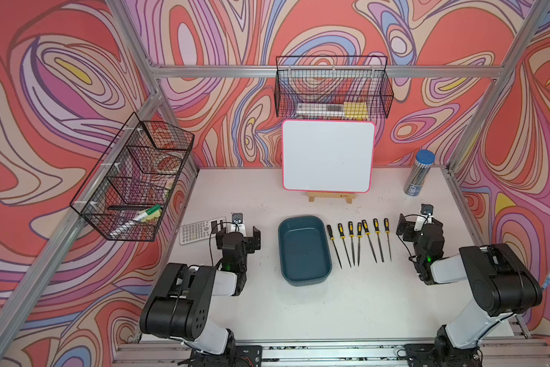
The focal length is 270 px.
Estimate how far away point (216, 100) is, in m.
1.015
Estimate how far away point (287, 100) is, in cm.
101.8
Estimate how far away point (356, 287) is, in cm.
88.8
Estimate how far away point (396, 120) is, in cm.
108.9
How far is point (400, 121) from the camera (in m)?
1.091
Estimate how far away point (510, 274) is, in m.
0.507
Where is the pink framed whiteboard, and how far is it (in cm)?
(318, 155), 102.6 cm
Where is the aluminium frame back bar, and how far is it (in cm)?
(489, 72), 91.2 cm
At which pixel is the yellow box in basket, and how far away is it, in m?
(353, 110), 0.835 m
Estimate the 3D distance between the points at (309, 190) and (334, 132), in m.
0.243
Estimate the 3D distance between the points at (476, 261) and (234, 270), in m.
0.581
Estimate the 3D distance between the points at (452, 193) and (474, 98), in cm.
37.9
